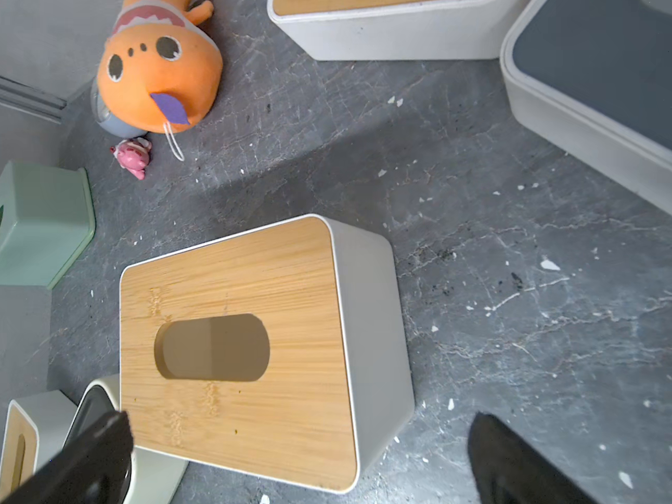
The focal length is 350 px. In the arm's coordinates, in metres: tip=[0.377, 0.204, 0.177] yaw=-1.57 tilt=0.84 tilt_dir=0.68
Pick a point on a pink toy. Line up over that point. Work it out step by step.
Pink toy: pixel (130, 152)
Spot straight below the gripper: (454, 347)
Error right in the image ≈ -0.362 m
Error up in the image ≈ 0.190 m
Image right, in the arm's axes = (cos(yaw), sin(yaw)) = (cos(-1.57), sin(-1.57)) = (0.001, -1.000)
Image up, in the arm's axes = (-sin(yaw), cos(yaw)) = (1.000, 0.001)
Move = error right · image right + error up · image up = -0.362 · (0.001, -1.000) + 0.190 · (1.000, 0.001) = (0.190, 0.362) m
Target = tip + move = (0.377, 0.204) + (0.190, 0.362) = (0.567, 0.566) m
Length of the move = √(0.190² + 0.362²) = 0.409 m
Lined up to begin with (within 0.02 m)? 0.409 ≥ 0.02, so no
